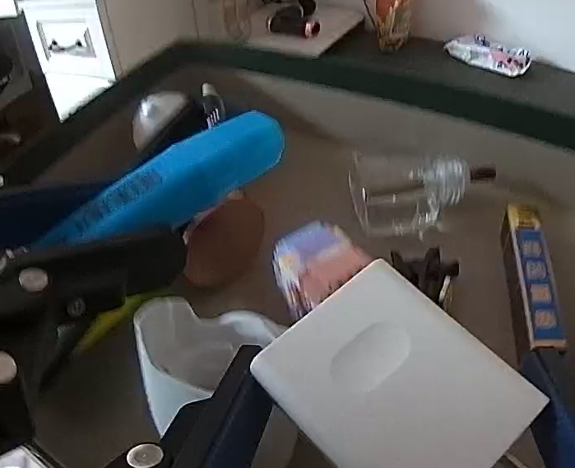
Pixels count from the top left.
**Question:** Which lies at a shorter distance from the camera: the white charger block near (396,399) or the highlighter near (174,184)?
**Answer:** The white charger block.

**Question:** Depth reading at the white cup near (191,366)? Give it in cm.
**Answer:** 13.6 cm.

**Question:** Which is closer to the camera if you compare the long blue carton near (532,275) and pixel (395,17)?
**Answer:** The long blue carton near (532,275).

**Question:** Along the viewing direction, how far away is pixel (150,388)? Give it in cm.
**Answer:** 13.9 cm.

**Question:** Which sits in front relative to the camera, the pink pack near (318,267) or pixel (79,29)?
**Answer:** The pink pack near (318,267).

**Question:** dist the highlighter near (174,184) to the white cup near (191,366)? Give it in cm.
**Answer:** 5.0 cm.

